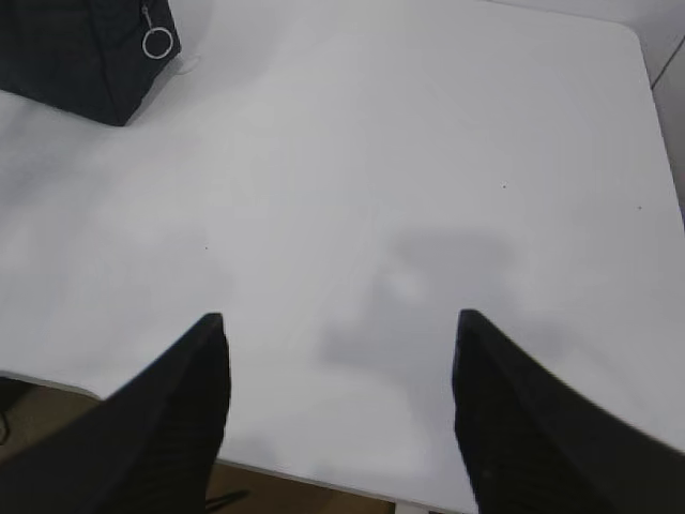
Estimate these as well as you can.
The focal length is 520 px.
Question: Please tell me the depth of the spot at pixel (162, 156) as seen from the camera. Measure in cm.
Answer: That's 48.2 cm.

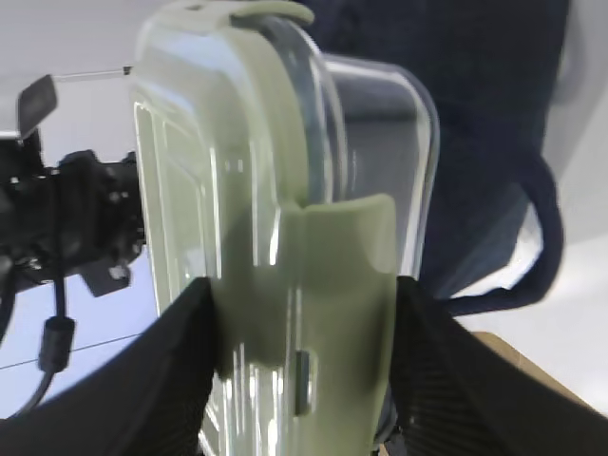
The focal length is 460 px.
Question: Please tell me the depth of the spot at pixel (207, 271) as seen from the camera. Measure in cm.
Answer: That's 11.2 cm.

